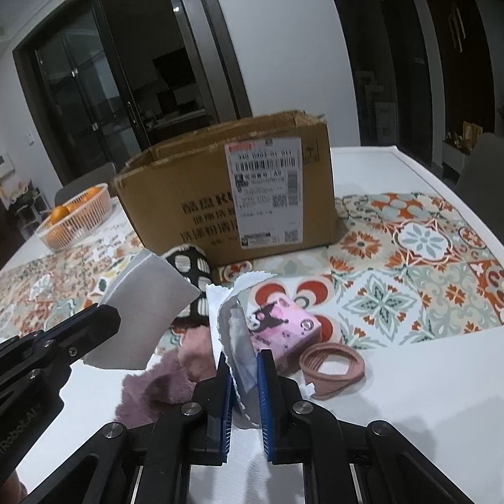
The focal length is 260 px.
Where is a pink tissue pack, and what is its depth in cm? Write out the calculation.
Location: (283, 328)
Edge pixels: (258, 307), (303, 350)
Span in the image = √((303 − 258)² + (350 − 307)²) = 62 px
Physical span ≈ 5.3 cm
Depth = focal length × physical span ÷ span in the image = 260 × 5.3 ÷ 62 = 22.2 cm
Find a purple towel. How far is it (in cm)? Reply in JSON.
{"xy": [165, 378], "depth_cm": 17.4}
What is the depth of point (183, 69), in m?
2.493
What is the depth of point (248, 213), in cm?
26.9
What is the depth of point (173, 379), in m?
0.172
